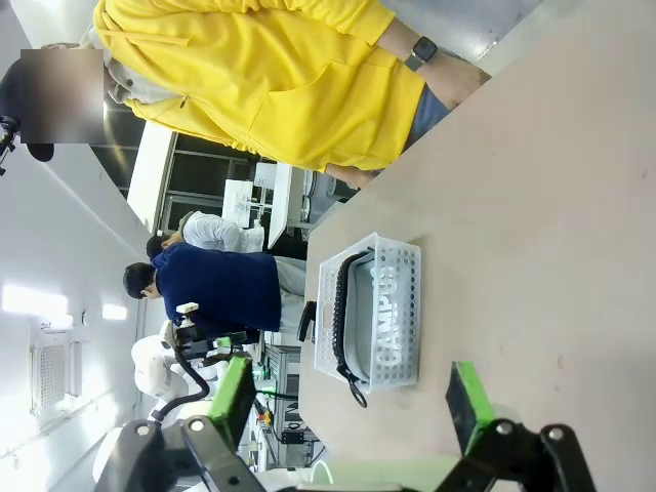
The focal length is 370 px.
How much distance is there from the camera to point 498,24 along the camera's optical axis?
1.371 meters

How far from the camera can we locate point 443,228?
466 millimetres

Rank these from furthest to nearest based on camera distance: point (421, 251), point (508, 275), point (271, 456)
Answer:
point (271, 456), point (421, 251), point (508, 275)

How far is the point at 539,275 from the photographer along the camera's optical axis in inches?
11.68

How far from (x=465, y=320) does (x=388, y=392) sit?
21.9 centimetres

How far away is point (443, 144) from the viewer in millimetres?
477

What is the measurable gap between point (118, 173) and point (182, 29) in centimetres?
558.3

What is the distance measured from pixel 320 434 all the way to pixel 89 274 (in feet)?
10.930

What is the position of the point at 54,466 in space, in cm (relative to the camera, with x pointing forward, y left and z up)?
(210.7, 228.3, -176.9)

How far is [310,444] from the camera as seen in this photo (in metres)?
2.297

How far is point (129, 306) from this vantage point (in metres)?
4.623

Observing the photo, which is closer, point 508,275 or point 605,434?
point 605,434

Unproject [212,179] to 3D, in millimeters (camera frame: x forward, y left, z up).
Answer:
(6002, 1962, 1264)

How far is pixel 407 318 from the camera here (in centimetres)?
48.7

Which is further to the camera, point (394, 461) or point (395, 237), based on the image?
point (395, 237)

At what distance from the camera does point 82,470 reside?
103.56 inches

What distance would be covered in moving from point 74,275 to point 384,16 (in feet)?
11.180

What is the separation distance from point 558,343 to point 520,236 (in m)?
0.112

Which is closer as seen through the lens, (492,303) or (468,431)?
(468,431)

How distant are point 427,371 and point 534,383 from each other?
18.7 cm

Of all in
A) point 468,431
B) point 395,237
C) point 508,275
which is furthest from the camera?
point 395,237

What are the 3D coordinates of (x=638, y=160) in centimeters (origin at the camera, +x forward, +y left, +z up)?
(19.7, -22.6, 6.9)

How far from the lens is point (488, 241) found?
1.226ft
